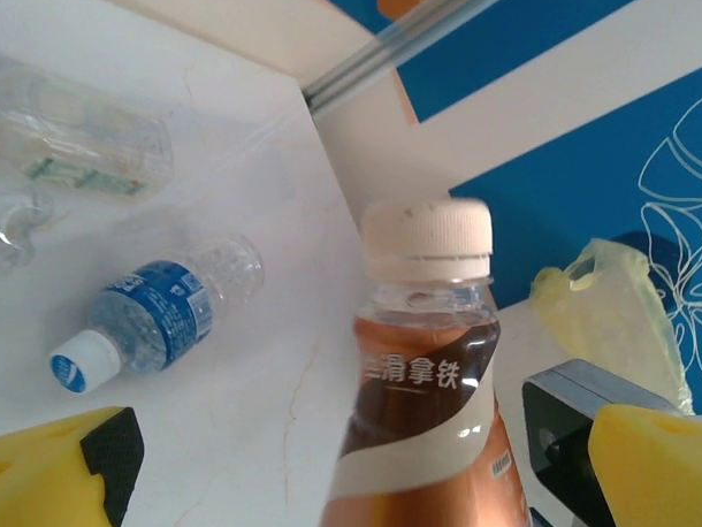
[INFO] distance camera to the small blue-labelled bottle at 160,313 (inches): 11
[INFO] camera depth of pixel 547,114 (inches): 24
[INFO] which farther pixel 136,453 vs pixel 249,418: pixel 249,418
